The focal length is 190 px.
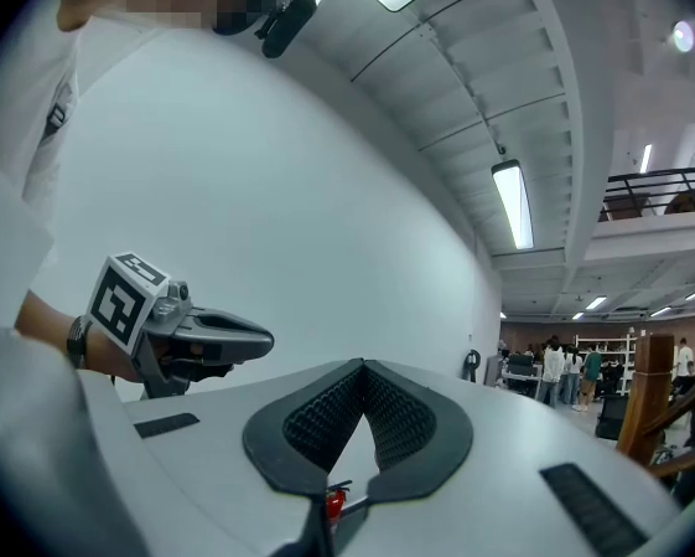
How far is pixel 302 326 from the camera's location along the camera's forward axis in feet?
2.15

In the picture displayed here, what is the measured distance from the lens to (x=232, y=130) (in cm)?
49.4

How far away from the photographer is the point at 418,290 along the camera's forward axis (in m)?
1.10

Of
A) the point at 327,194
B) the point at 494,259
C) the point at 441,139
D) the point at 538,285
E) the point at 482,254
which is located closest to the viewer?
the point at 327,194

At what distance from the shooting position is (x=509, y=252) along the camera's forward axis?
2.28 m

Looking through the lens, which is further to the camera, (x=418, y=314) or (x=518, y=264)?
(x=518, y=264)

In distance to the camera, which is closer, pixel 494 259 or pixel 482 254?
pixel 482 254

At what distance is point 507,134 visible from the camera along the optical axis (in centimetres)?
82.2

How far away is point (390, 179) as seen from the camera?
98.9cm

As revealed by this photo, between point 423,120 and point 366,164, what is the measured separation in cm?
67.6

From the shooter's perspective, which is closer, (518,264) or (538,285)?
(518,264)

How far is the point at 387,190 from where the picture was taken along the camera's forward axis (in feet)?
3.15

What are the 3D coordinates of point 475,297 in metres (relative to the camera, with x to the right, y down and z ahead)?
(1.439, 0.226, 1.833)

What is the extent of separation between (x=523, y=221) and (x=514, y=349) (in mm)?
5246

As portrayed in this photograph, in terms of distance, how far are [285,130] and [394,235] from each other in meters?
0.72

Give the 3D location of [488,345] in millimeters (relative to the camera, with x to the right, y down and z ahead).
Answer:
(2095, 1040, 2281)

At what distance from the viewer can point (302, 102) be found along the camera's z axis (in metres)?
0.65

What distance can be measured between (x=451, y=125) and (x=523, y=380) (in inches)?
217.95

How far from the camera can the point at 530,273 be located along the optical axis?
2600 millimetres

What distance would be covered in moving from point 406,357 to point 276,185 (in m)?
1.08

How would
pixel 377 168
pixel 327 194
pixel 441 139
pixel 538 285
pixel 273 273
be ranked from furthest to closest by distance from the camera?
pixel 538 285 → pixel 441 139 → pixel 377 168 → pixel 327 194 → pixel 273 273

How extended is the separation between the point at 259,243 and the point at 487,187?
1.93 m

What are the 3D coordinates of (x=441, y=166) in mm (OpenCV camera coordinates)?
(807, -971, 1338)
